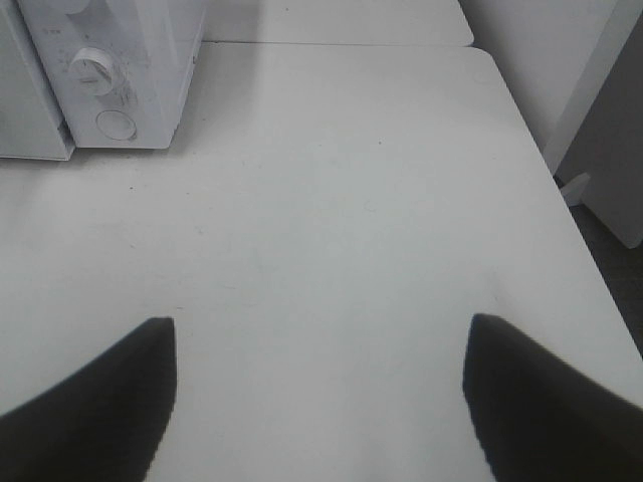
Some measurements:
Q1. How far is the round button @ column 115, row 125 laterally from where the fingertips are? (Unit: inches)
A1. Something like 7.5 in to the left.

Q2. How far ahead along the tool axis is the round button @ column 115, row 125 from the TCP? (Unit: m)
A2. 0.392 m ahead.

